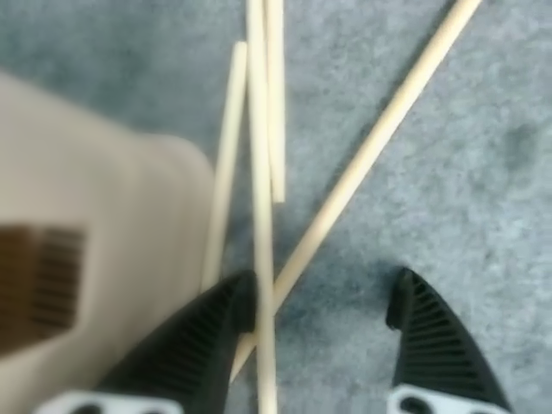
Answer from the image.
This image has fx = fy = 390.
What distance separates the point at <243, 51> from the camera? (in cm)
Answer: I'd estimate 11.5 cm.
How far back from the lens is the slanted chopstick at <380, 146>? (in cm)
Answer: 10.6 cm, roughly.
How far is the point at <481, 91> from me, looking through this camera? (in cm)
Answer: Close to 10.4 cm.
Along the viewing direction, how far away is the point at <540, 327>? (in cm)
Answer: Close to 10.0 cm.
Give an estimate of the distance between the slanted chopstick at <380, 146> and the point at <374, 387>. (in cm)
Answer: Close to 6.6 cm.
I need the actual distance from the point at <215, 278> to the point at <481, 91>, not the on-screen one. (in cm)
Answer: Estimated: 9.0 cm.
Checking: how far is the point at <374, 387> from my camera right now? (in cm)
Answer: Somewhere near 10.8 cm.
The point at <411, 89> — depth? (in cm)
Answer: Close to 10.4 cm.
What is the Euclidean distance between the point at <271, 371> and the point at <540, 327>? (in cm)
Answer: My estimate is 7.2 cm.
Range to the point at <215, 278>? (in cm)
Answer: Depth: 11.4 cm.
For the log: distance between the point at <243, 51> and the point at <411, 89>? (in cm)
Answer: I get 4.9 cm.
